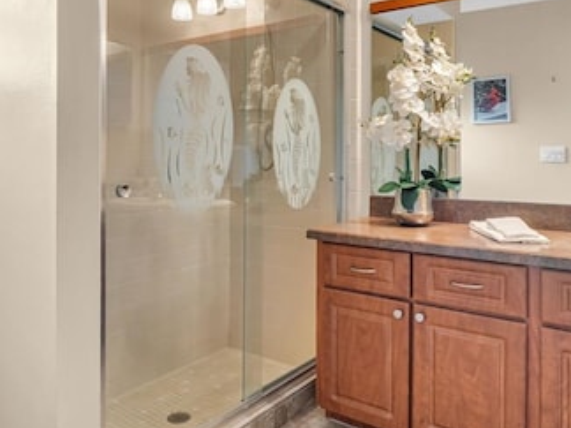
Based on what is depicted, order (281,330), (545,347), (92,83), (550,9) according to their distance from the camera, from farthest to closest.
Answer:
(281,330) > (550,9) > (545,347) > (92,83)

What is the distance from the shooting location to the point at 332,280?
2289 millimetres

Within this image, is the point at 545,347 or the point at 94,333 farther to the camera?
the point at 545,347

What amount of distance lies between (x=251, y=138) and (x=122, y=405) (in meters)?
1.23

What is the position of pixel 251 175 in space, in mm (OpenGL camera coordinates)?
(-158, 184, -2437)

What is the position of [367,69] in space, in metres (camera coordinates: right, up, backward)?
(0.43, 0.77, -2.78)

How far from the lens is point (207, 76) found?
214 cm

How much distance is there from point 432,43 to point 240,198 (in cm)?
115

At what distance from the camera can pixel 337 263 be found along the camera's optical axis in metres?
2.27

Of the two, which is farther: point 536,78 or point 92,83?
point 536,78

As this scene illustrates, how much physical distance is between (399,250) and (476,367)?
47 cm

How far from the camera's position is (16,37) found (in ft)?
4.85

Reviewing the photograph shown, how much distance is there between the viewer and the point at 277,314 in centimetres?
277

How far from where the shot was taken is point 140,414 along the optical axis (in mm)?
2300

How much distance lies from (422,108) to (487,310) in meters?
0.93

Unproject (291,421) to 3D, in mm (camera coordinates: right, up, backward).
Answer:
(23, -896, -2475)

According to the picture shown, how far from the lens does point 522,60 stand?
2.36m

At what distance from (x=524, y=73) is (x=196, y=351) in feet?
6.53

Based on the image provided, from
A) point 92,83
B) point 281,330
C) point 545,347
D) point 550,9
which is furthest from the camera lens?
point 281,330

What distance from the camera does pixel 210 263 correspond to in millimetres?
2563

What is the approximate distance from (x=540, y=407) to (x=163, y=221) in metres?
1.52

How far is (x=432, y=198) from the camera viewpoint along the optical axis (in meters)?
2.60

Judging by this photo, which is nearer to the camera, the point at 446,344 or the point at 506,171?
the point at 446,344
